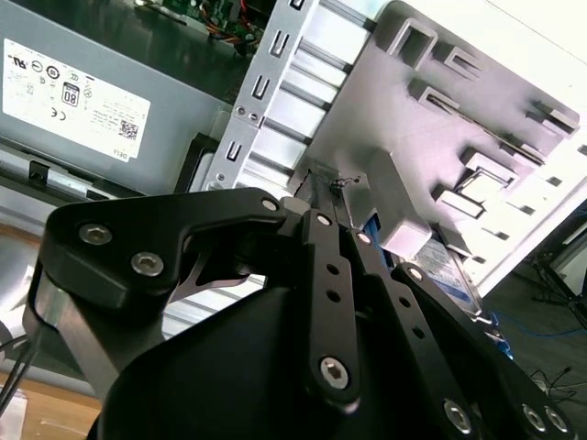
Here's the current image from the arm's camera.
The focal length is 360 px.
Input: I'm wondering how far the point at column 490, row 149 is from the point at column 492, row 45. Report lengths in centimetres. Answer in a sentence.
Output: Between the point at column 492, row 45 and the point at column 490, row 149, the distance is 9.7 centimetres.
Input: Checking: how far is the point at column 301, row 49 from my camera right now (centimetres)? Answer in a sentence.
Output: The camera is separated from the point at column 301, row 49 by 32.6 centimetres.
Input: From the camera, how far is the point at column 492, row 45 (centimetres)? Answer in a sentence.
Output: The point at column 492, row 45 has a depth from the camera of 31.6 centimetres.
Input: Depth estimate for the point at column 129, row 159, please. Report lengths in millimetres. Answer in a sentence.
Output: In camera coordinates, the point at column 129, row 159 has a depth of 217 millimetres.
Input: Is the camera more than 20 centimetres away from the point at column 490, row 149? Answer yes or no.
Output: yes
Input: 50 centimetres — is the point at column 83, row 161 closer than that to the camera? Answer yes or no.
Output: yes
